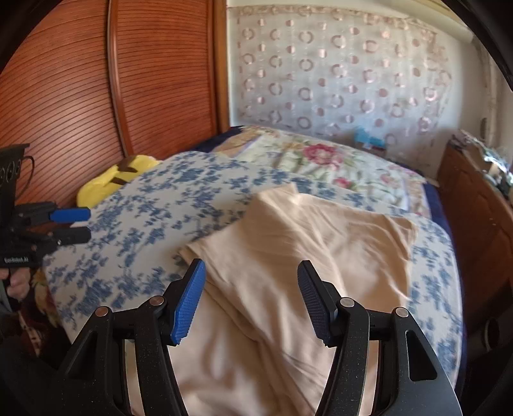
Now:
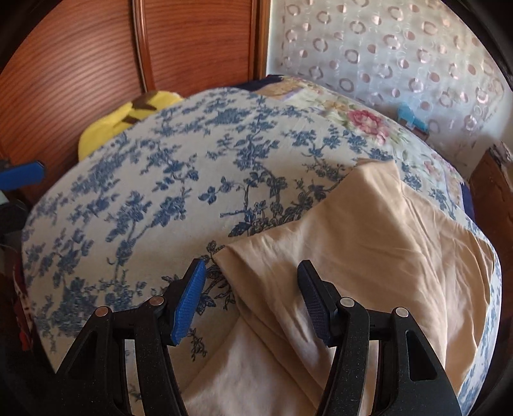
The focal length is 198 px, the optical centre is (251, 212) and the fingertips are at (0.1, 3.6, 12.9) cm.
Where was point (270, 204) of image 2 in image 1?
[213, 225]
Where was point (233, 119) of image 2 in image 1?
[192, 177]
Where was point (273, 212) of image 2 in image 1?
[214, 229]
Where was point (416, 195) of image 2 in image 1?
[323, 201]
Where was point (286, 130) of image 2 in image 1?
[226, 179]
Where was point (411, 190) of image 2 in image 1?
[317, 199]
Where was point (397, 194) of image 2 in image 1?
[289, 203]
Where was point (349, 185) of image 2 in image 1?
[252, 205]
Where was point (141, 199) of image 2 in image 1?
[137, 231]
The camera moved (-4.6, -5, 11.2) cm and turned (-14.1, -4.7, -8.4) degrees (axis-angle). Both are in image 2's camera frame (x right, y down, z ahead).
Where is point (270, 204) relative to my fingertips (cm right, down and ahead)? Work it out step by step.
Same point in image 1: (213, 225)
Lens distortion: small
Without the rotation = (213, 225) rotated by (14.1, 4.7, 8.4) degrees = (231, 172)
Disparity in x = 231 − 270 = -39 px
Pixels from centre = 231 − 251 = -20 px
Depth = (focal length × move right − pixels from centre × move ahead) ÷ disparity = (198 × (-4.6) − (-20) × 11.2) ÷ (-39) = (-910.8 − (-224)) ÷ (-39) = -686.8 ÷ (-39) = 17.6 cm
Right of the camera = (x − centre x) × depth ÷ focal length = (270 − 251) × 17.6 ÷ 198 = 1.7 cm
Down from the camera = (y − centre y) × depth ÷ focal length = (204 − 212) × 17.6 ÷ 198 = -0.7 cm
Offset = (right, down, depth) − fingertips = (1.7, -0.7, 17.6) − (0.1, 3.6, 12.9) = (1.6, -4.3, 4.7) cm
Between the fingers? no
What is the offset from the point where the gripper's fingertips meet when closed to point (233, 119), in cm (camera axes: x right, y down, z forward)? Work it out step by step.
Same point in image 1: (192, 177)
Lens distortion: too large to triangulate
Estimated depth ≈ 25.7 cm
Right of the camera ≈ -2.5 cm
Down from the camera ≈ -13.1 cm
Offset = (right, down, depth) − fingertips = (-2.5, -13.1, 25.7) − (0.1, 3.6, 12.9) = (-2.6, -16.7, 12.8) cm
Between the fingers? no
